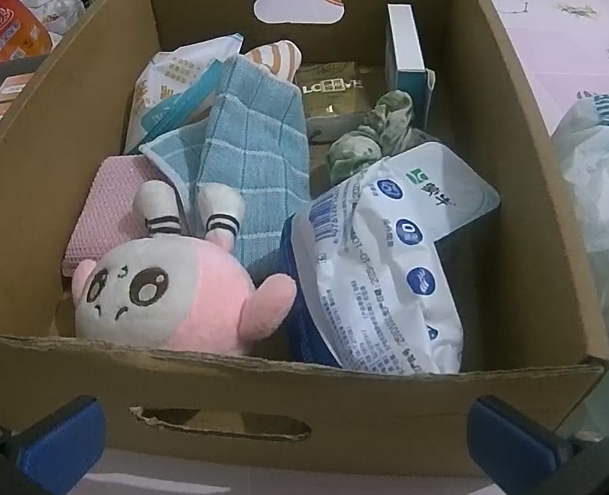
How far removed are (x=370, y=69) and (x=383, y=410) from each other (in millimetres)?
367

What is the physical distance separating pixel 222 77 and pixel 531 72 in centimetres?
33.1

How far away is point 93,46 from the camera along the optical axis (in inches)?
14.24

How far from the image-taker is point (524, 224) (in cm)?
25.6

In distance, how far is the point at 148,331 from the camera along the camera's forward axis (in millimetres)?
239

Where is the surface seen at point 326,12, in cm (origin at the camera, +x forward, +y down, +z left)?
(46.3, -20.6, -2.0)

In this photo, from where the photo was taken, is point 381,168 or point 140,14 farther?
point 140,14

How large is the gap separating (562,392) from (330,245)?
0.12 m

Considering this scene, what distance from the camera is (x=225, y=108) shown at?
33.3 cm

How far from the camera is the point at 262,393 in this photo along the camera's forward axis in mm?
193

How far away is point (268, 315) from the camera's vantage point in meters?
0.25

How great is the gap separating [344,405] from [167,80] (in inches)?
12.42

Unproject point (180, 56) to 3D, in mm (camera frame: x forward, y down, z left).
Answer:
(427, -154, 98)

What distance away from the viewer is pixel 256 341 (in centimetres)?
25.7

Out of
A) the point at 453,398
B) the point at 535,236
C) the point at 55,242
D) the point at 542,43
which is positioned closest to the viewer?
the point at 453,398

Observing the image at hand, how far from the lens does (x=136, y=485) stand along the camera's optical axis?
0.26 m

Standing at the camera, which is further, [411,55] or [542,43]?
[542,43]

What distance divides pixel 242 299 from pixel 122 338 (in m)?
0.06

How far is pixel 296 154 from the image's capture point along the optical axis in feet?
1.23

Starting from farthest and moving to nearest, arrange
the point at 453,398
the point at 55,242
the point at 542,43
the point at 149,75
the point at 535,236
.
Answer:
the point at 542,43 → the point at 149,75 → the point at 55,242 → the point at 535,236 → the point at 453,398

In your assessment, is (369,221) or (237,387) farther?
(369,221)

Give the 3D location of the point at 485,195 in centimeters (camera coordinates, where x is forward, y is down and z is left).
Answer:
(29.8, -2.9, -9.9)

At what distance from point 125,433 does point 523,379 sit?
18.0 cm
